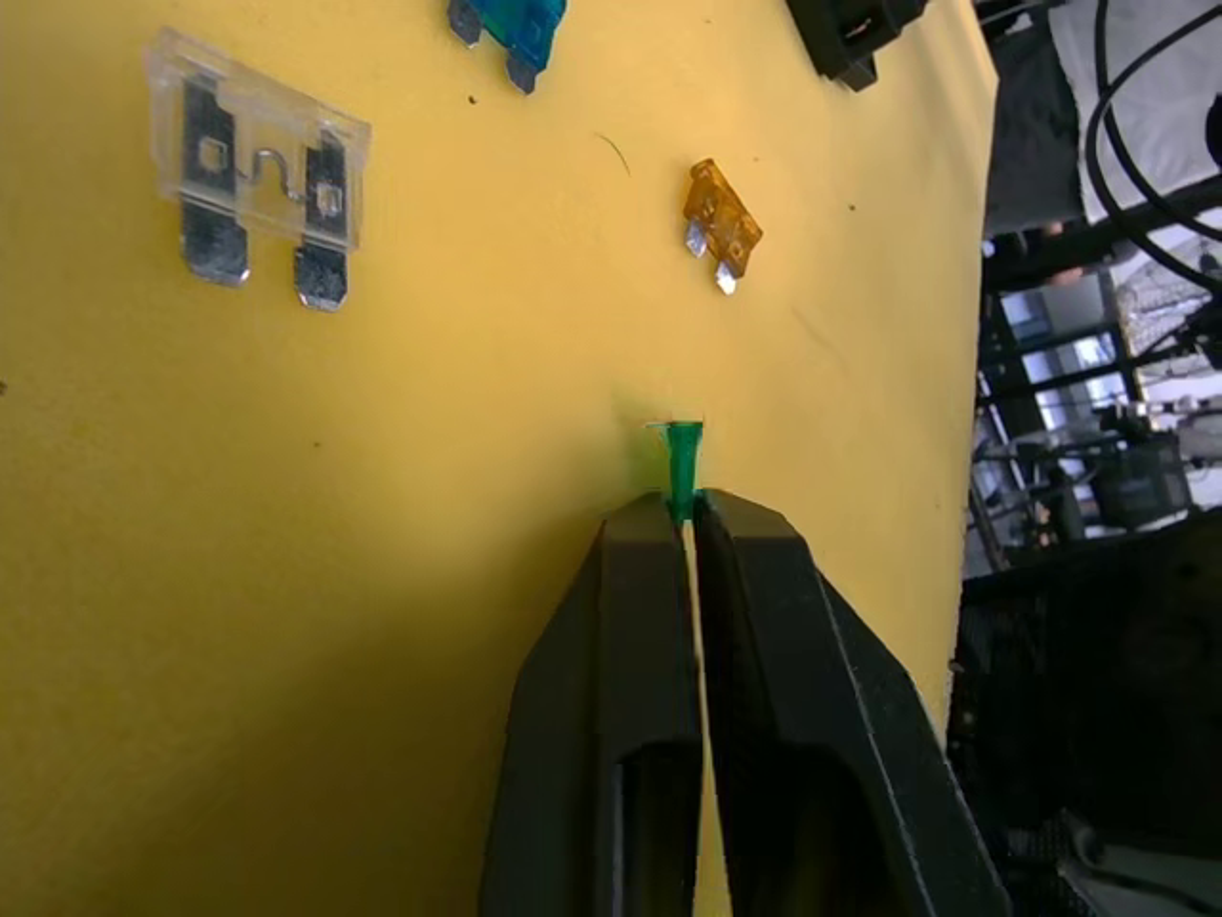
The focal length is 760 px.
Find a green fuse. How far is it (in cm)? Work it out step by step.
Pixel: (684, 434)
Endpoints: (680, 423), (692, 514)
Span in pixels = sqrt((692 - 680)^2 + (514 - 423)^2) = 92 px
True span: about 1.2 cm
Depth = focal length * true span / span in pixels = 760 * 1.2 / 92 = 9.9 cm
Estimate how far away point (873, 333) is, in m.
0.193
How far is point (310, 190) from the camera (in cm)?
7.2
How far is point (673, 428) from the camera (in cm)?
10.1
